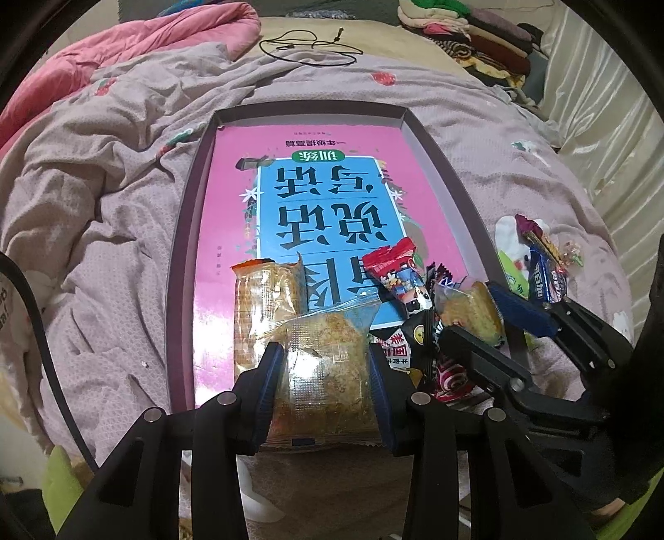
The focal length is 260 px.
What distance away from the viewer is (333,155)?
8.95 inches

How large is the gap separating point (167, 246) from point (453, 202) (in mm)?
249

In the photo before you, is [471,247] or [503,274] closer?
[503,274]

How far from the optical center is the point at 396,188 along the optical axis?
0.22 metres

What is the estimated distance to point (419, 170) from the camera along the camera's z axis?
0.23m

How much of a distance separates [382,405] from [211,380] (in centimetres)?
10.8

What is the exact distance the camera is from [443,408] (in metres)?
0.07

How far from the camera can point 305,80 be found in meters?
0.31

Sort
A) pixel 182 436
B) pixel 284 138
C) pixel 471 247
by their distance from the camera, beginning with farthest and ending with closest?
pixel 284 138, pixel 471 247, pixel 182 436

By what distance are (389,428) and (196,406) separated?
118mm

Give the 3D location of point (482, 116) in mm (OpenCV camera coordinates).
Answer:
(289, -309, 332)

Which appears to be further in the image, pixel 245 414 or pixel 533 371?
pixel 533 371

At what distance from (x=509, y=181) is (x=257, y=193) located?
288 millimetres

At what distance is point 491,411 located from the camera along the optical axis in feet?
0.21

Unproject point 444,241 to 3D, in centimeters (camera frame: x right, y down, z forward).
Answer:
(10.0, -3.7, 19.9)

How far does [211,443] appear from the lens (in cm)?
5.5

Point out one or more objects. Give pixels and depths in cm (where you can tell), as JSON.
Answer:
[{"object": "orange-edged cracker pack", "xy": [265, 290], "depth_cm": 14.1}, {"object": "clear-wrapped crumbly cake", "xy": [325, 365]}, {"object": "shallow purple tray", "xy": [182, 232], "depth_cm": 15.7}, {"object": "bed", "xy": [104, 216]}, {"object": "red packet", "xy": [394, 270], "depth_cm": 15.9}]

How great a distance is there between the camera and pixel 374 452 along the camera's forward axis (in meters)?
0.13
